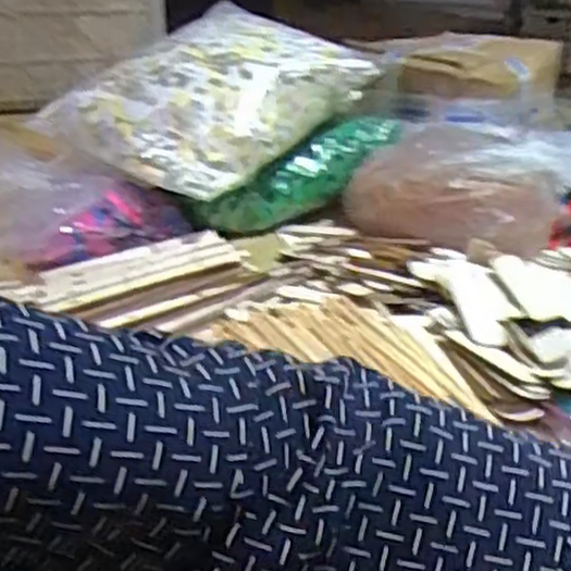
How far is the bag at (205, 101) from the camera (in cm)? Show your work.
Endpoints: (29, 125), (380, 67)
Physical span: about 44.1 cm
Apparent span = sqrt((380 - 29)^2 + (125 - 67)^2) = 356 px
Focal length: about 830 px
Depth = focal length * physical span / apparent span = 830 * 44.1 / 356 = 102.8 cm
